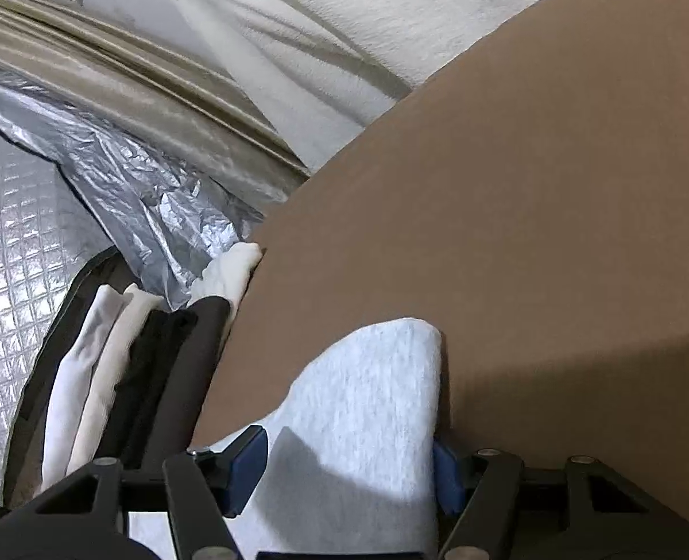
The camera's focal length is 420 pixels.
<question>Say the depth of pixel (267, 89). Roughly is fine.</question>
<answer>I'd say 78 centimeters.</answer>
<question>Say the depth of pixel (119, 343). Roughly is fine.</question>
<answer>I'd say 48 centimeters.</answer>
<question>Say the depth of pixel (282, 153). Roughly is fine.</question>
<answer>I'd say 122 centimeters.</answer>
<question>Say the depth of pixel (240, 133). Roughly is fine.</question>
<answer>I'd say 119 centimeters.</answer>
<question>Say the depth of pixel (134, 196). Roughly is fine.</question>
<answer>I'd say 113 centimeters.</answer>
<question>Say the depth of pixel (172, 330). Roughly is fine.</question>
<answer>I'd say 51 centimeters.</answer>
